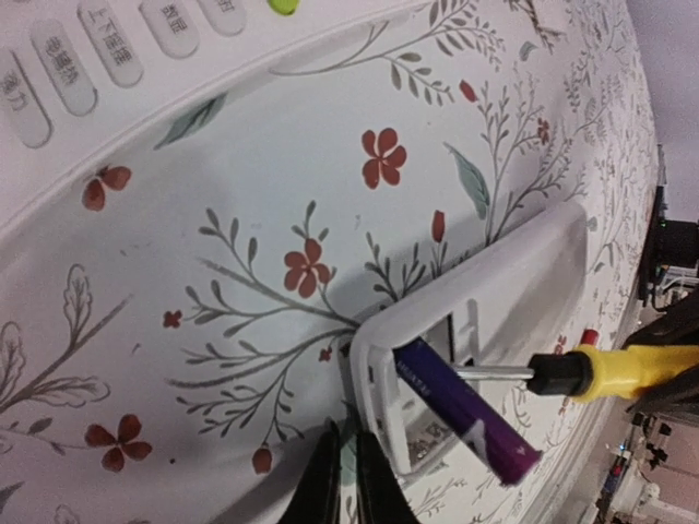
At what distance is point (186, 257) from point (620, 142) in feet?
1.120

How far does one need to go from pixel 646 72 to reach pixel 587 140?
0.389 metres

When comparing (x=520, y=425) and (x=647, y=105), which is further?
(x=647, y=105)

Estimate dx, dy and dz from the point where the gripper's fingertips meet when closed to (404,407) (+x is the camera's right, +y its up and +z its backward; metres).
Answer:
(0.015, 0.011, -0.001)

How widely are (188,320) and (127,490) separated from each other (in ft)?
0.144

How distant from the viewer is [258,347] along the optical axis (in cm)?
8.0

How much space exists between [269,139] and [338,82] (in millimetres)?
24

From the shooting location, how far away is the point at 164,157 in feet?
0.208

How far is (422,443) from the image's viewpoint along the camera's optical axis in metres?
0.100

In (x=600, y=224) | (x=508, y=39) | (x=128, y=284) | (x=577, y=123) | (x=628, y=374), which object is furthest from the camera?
(x=600, y=224)

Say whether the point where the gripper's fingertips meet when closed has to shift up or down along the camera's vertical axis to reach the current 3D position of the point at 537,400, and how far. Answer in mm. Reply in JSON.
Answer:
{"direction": "down", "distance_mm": 28}

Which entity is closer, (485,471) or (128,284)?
(128,284)

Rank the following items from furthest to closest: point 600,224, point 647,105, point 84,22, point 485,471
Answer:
point 647,105 > point 600,224 > point 485,471 > point 84,22

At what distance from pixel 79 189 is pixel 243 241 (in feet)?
0.115

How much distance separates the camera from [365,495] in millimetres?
68

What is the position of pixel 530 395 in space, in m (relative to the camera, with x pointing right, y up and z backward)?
(0.097, -0.073, -0.172)

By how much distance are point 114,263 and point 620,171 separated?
0.344 metres

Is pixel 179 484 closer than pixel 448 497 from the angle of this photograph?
Yes

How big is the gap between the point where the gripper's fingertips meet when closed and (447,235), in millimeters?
69

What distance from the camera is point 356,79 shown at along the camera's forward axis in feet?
0.286

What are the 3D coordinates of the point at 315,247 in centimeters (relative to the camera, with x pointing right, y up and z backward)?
(-0.7, 0.2, -8.6)

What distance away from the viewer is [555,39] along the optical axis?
6.29 inches

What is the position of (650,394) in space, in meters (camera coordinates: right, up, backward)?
(0.103, -0.046, -0.091)

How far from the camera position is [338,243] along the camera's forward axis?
0.089m

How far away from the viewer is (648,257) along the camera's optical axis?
13.79 inches

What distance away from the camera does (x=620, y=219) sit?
0.258 m

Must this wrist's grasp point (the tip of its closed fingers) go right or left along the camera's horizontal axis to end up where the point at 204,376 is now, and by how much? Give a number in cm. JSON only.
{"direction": "left", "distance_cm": 3.0}
